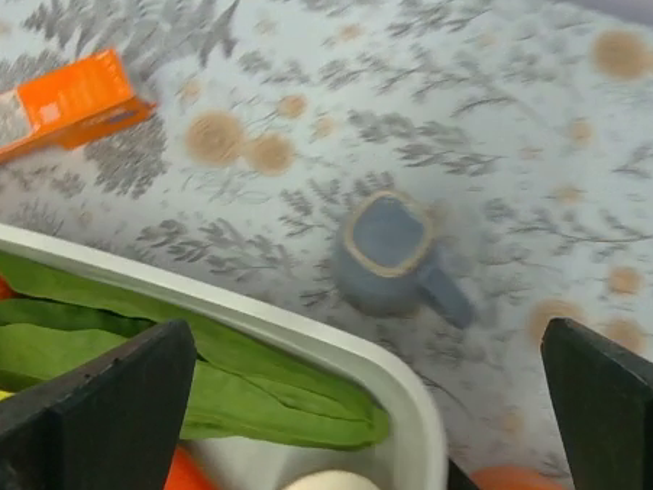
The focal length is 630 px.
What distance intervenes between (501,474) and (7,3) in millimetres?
472

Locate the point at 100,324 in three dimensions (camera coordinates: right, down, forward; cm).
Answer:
(-12.0, 4.2, 34.2)

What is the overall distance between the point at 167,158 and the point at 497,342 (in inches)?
9.96

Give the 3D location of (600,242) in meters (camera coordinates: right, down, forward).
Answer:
(0.181, -0.001, 0.402)

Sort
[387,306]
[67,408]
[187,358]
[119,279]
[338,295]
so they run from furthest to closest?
1. [338,295]
2. [387,306]
3. [119,279]
4. [187,358]
5. [67,408]

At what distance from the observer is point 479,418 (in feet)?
1.255

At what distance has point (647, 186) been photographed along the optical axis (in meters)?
0.408

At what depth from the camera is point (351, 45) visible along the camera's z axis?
448mm

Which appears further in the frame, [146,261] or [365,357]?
[146,261]

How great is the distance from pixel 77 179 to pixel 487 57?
0.296 meters

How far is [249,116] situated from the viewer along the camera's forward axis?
441 millimetres

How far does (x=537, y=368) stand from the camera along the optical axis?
38.7cm

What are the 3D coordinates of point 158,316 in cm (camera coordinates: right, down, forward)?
(-9.1, 3.9, 34.7)

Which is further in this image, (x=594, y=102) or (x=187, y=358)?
(x=594, y=102)

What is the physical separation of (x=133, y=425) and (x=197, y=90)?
365mm

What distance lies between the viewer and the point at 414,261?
320 millimetres

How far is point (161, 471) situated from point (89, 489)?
0.108ft

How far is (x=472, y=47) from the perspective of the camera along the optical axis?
1.447ft

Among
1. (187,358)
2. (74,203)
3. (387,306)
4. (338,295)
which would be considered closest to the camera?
(187,358)

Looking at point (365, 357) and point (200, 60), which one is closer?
point (365, 357)

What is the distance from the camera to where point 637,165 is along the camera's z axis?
412 millimetres

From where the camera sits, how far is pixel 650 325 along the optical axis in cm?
38.7

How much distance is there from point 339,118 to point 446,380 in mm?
191
